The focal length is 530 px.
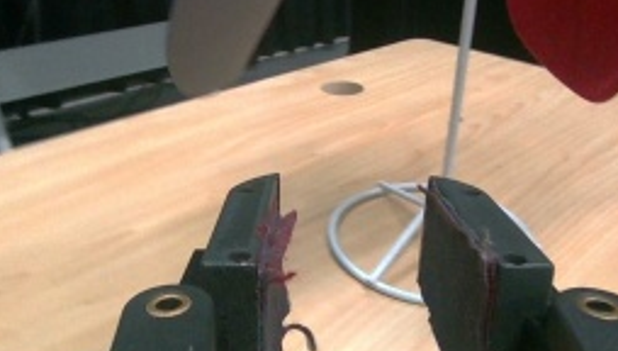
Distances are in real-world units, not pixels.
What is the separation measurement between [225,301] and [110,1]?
207.2 cm

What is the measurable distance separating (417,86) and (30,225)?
439 millimetres

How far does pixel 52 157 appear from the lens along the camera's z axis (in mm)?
472

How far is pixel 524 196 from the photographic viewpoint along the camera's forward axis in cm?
41.0

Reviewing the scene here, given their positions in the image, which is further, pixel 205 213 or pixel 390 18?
pixel 390 18

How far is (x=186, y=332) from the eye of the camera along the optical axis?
64 mm

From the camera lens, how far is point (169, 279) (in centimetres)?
32.3

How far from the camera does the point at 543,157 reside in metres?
0.47

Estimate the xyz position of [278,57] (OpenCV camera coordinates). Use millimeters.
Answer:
(-156, -598, 2733)

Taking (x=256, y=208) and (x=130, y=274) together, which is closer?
(x=256, y=208)

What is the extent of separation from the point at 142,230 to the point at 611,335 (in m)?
0.34

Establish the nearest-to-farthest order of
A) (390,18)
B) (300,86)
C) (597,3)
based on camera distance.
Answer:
(597,3)
(300,86)
(390,18)

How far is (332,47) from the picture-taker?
9.358ft

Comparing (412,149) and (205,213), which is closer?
(205,213)

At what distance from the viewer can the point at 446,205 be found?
93mm

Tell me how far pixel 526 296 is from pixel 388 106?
51.2 centimetres

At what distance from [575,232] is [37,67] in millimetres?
1650

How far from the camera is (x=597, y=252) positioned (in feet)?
1.13

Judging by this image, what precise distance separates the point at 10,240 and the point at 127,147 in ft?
0.50

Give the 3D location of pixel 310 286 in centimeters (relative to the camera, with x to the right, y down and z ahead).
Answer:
(0.1, 6.7, 31.7)

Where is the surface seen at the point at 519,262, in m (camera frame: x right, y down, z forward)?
(0.030, 0.012, 0.075)

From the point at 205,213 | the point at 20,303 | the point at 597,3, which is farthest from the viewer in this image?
the point at 205,213

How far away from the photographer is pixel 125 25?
1996 millimetres
